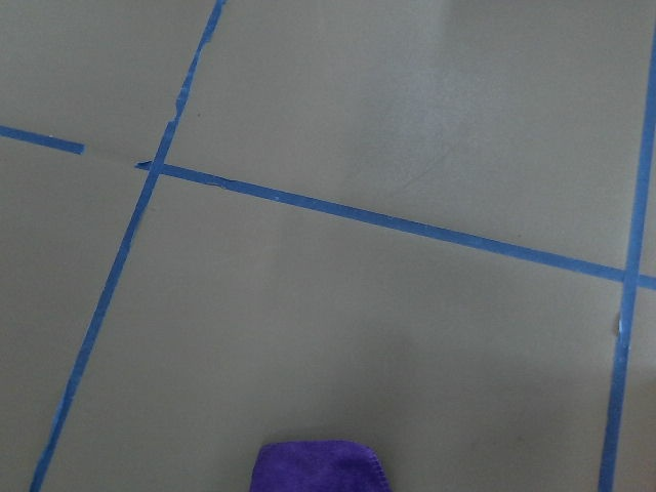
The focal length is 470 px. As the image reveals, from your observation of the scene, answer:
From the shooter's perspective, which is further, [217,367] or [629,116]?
[629,116]

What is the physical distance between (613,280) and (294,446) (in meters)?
0.280

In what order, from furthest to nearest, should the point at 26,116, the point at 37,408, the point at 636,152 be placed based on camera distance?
the point at 26,116, the point at 636,152, the point at 37,408

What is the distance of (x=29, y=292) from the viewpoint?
1.304 feet

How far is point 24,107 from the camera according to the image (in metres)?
0.444

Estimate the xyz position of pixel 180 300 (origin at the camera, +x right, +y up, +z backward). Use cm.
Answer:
(-12.1, -4.7, -38.9)

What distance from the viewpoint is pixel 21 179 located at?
42.4cm

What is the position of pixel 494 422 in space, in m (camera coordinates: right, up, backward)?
(0.124, -0.134, -0.353)

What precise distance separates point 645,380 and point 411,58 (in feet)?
1.078

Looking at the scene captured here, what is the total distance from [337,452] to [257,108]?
0.979 feet

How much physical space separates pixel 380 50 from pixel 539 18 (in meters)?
0.152

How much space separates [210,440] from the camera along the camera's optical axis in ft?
1.184

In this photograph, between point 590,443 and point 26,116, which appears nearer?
point 590,443

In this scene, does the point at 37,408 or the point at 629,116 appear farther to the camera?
the point at 629,116

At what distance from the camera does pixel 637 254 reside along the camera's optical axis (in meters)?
0.379

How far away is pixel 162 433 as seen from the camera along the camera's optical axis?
0.364m

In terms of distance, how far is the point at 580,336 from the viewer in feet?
1.199

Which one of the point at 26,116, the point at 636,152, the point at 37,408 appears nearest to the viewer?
the point at 37,408

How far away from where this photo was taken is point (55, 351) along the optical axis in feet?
1.259

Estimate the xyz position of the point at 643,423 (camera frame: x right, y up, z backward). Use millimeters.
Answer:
(230, -132, -344)

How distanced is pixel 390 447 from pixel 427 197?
0.201 meters

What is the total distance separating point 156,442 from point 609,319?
14.30 inches

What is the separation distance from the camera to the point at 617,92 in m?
0.417
